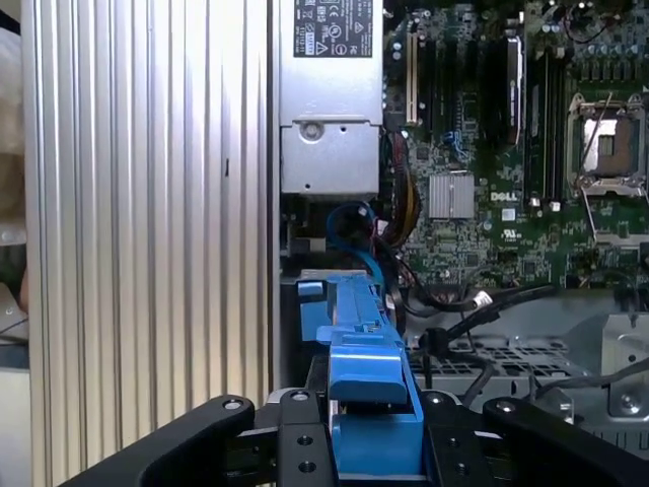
Looking at this photo, what's the depth of point (338, 193)? Round it.
From the lens, point (338, 193) is about 10 inches away.
Estimate how far point (263, 136) lies from point (7, 178) in the physical scene. Round it.
distance from point (7, 178) to point (263, 136) is roughly 17 inches
Quick one: depth of point (228, 153)? Round it.
The camera is separated from point (228, 153) by 17 inches.
depth of point (7, 178)
Round it.
From where the picture was taken, point (7, 178) is about 23 inches away.
Compute the norm of the vector from point (308, 453) to point (228, 153). Round it.
Straight-line distance, point (308, 453) to point (228, 153): 15 inches.
